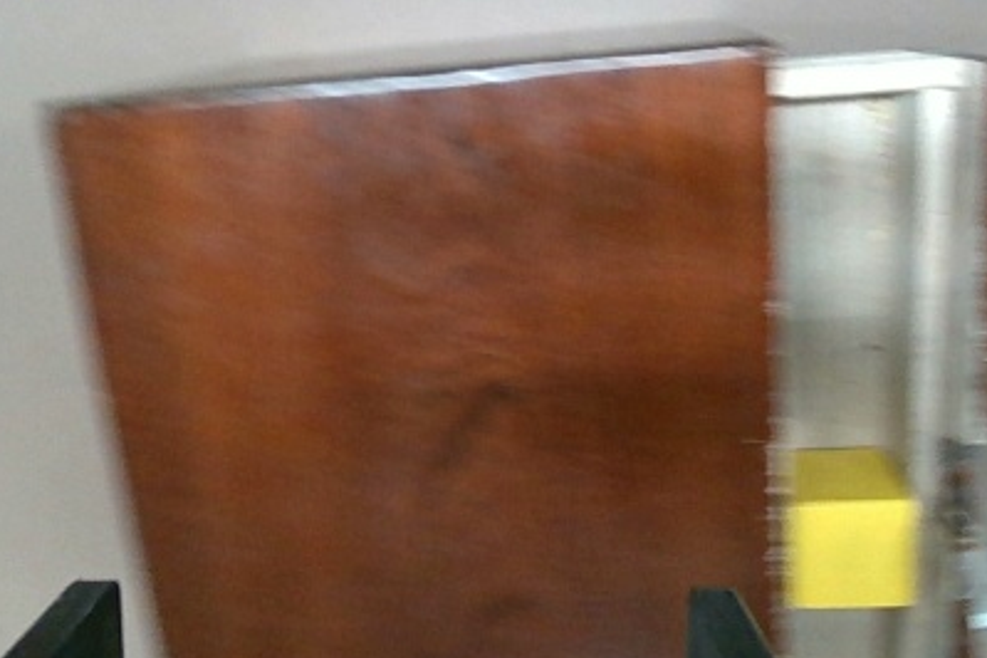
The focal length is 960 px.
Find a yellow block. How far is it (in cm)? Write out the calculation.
Location: (852, 530)
Endpoints: (852, 448), (852, 609)
Apparent size = 609 − 448 = 161 px
Physical size ≈ 6.5 cm
Depth = focal length × physical size ÷ apparent size = 960 × 6.5 ÷ 161 = 38.8 cm
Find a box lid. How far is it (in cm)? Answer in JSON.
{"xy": [436, 436], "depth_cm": 35.6}
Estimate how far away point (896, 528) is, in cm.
37.6
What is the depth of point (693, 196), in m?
0.320
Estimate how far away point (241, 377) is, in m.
0.361
